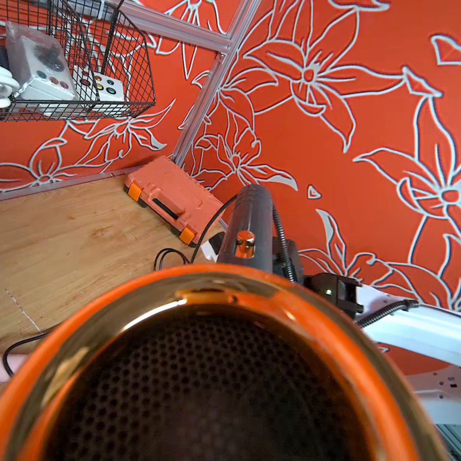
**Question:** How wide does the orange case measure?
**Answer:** 9.6 inches

